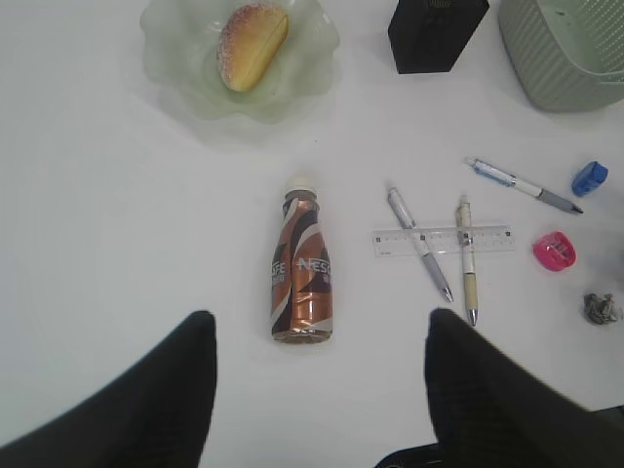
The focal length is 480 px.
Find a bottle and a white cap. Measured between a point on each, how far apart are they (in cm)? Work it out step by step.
Bottle: at (302, 270), depth ~ 43.6 cm
White cap: at (299, 182), depth ~ 48.9 cm
Offset across the image ~ 8.4 cm
Depth offset = 48.9 - 43.6 = 5.3 cm
Distance = sqrt(offset across the image**2 + depth offset**2) = sqrt(8.4**2 + 5.3**2) = 9.9 cm
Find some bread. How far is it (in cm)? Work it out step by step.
Pixel: (254, 33)
Edges: (224, 29), (272, 58)
Span in the image = sqrt((272 - 224)**2 + (58 - 29)**2) = 56 px
True span ~ 6.0 cm
Depth = focal length * true span / span in the image = 480 * 6.0 / 56 = 51.4 cm
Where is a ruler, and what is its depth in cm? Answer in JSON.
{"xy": [393, 243], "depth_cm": 51.7}
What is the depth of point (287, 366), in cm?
45.6
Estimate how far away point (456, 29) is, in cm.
54.6
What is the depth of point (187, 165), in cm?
52.0
